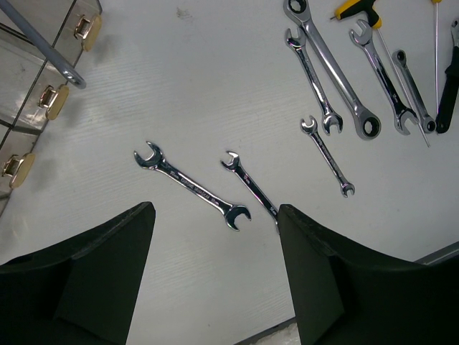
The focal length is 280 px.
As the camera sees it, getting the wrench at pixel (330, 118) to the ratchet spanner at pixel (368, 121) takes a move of 0.06 m to the right, 0.00 m down and 0.01 m forward.
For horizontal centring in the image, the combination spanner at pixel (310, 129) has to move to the left.
